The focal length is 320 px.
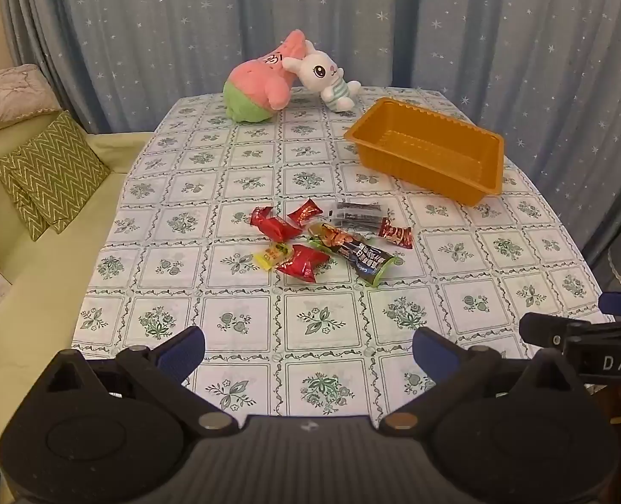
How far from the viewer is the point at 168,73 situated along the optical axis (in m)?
0.941

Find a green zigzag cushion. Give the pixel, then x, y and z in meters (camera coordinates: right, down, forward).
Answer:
[51, 174], at (-0.963, -0.288, 0.867)

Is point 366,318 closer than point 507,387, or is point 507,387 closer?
point 507,387

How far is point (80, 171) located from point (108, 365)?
4.224 ft

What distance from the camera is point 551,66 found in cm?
64.3

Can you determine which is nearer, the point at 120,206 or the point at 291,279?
the point at 291,279

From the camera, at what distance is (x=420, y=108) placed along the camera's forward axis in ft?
1.909

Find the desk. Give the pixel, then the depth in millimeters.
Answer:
(510, 281), 386 millimeters

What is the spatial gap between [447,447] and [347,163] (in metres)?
0.547

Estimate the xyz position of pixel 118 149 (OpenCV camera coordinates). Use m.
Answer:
(-0.765, -0.410, 1.063)

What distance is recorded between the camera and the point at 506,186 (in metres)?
0.528

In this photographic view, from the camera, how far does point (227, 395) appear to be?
0.988ft

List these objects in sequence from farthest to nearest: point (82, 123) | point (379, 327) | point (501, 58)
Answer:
point (82, 123), point (501, 58), point (379, 327)

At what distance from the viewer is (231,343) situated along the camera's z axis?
0.341m

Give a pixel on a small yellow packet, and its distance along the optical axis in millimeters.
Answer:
(273, 255), 408 millimeters

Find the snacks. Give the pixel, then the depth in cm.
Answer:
(326,243), 41.2 cm

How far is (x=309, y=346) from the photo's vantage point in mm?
340

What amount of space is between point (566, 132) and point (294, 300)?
1215 mm

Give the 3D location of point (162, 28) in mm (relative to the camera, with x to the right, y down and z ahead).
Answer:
(-504, -762, 800)

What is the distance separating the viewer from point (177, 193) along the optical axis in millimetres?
512

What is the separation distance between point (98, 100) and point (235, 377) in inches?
54.89

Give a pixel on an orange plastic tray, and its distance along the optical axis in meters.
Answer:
[429,153], 0.582 meters

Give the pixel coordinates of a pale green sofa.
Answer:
(27, 315)
